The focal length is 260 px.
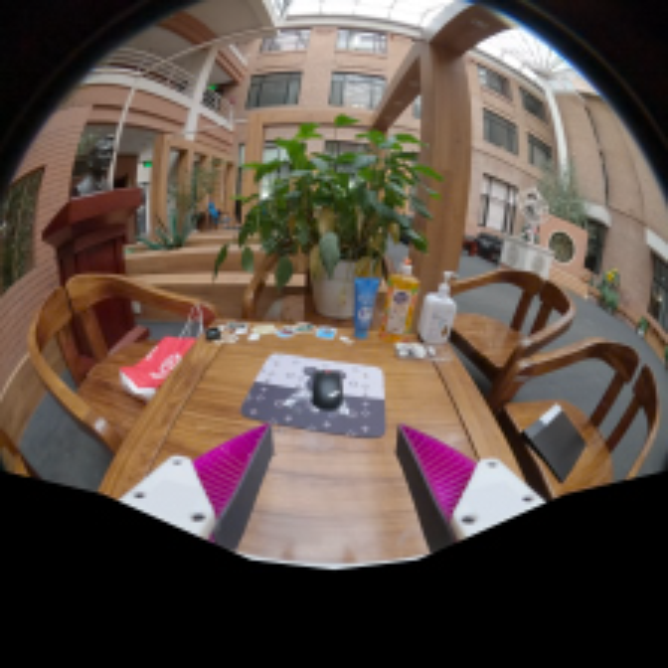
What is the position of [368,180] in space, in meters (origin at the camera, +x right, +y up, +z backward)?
(0.143, 0.643, -0.959)

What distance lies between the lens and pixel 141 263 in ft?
6.55

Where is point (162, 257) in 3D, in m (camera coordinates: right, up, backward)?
(-1.625, 0.712, -1.996)

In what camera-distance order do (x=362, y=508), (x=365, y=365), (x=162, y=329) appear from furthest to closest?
1. (x=162, y=329)
2. (x=365, y=365)
3. (x=362, y=508)

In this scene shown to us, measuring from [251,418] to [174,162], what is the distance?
249.26 inches

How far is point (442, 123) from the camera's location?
1173mm

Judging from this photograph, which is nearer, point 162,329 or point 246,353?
point 246,353

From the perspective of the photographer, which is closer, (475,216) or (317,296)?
(317,296)

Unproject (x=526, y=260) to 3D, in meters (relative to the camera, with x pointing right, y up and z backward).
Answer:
(4.303, 1.621, -4.486)

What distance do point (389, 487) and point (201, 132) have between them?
6.85m

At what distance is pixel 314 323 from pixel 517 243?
599.0cm

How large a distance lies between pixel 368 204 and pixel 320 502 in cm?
89.8

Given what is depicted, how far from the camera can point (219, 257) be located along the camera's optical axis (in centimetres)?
103.2

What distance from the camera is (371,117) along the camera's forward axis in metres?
3.44

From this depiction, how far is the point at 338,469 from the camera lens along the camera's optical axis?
343 millimetres

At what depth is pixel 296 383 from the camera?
50.9 centimetres

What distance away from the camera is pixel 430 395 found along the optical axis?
19.86 inches

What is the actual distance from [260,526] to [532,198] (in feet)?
24.20

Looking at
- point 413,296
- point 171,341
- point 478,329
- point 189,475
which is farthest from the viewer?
point 478,329

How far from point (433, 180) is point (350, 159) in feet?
2.55

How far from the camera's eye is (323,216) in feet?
3.10

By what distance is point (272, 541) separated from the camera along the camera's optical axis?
0.758 feet

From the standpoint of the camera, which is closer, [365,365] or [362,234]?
[365,365]
